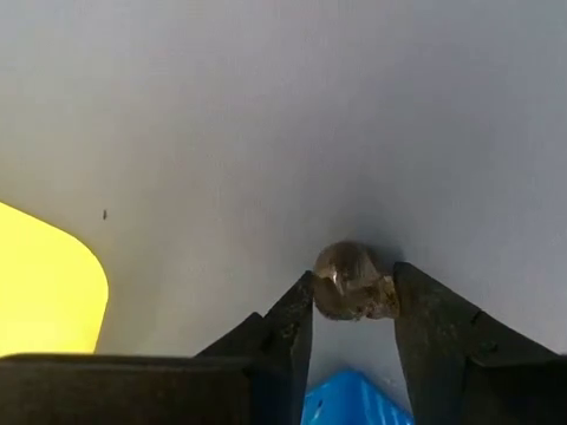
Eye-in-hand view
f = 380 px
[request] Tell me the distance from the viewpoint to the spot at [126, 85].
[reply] Close to 4 in.
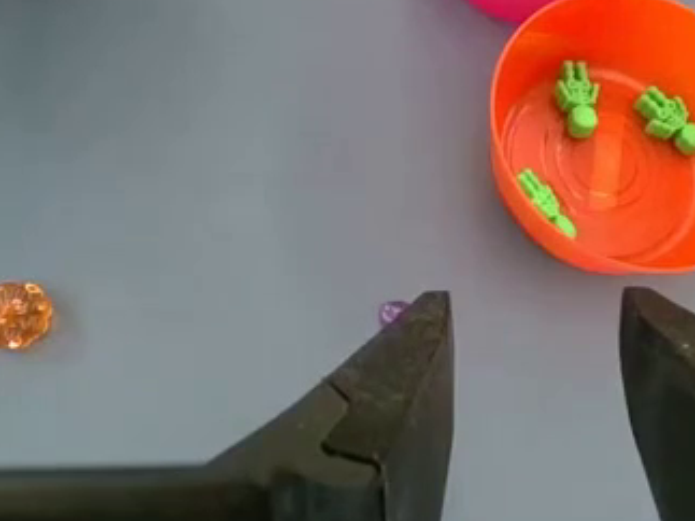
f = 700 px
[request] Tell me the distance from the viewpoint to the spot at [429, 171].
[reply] Close to 11 in.
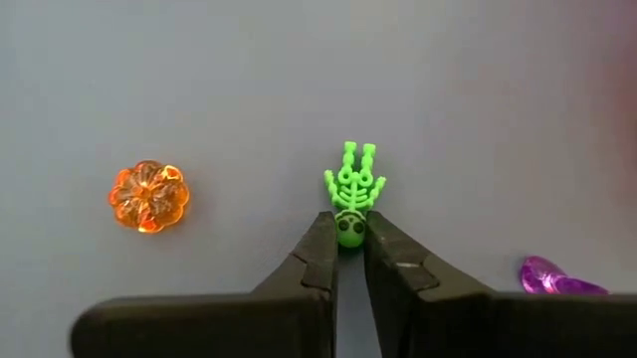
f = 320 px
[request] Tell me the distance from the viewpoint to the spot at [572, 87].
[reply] Close to 5 in.
